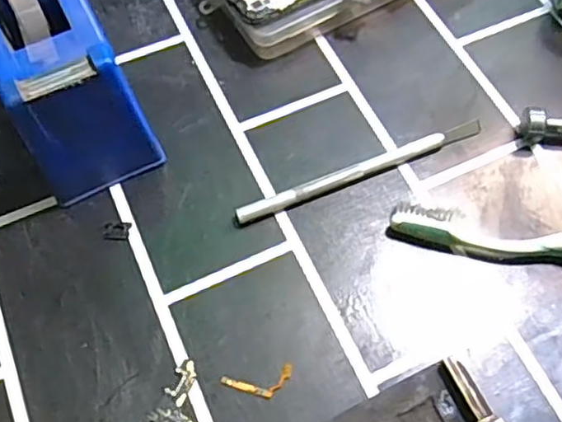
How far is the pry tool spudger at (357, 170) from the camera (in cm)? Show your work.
Opposite edges: (235, 219), (480, 125)
Real size ≈ 13.7 cm
Size in the image = √((480 − 235)² + (219 − 125)²) = 262 px
Focal length ≈ 640 px
Depth = focal length × real size / size in the image = 640 × 13.7 / 262 = 33.5 cm
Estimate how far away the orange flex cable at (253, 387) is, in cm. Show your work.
Opposite edges: (219, 383), (292, 367)
Real size ≈ 3.3 cm
Size in the image = √((292 − 219)² + (383 − 367)²) = 75 px
Depth = focal length × real size / size in the image = 640 × 3.3 / 75 = 28.2 cm
